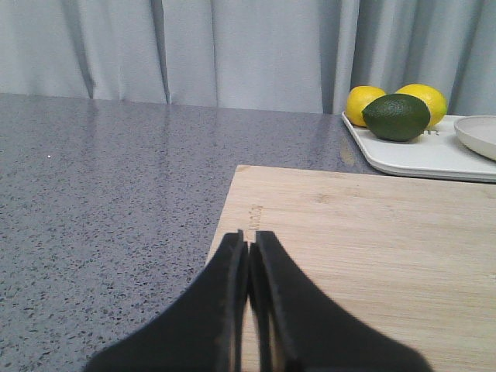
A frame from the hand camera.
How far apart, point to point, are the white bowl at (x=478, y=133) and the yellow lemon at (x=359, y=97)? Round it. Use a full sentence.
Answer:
Measured point to point, the white bowl at (x=478, y=133) and the yellow lemon at (x=359, y=97) are 18 cm apart.
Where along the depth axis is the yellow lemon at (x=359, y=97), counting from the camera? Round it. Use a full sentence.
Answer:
The estimated depth of the yellow lemon at (x=359, y=97) from the camera is 57 cm.
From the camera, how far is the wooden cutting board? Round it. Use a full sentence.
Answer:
Along the camera's viewing axis, the wooden cutting board is 25 cm out.
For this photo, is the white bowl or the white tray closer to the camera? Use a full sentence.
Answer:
Comparing how far the white bowl and the white tray are from the camera, the nearer is the white tray.
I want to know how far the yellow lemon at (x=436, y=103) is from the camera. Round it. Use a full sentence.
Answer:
The yellow lemon at (x=436, y=103) is at a depth of 56 cm.
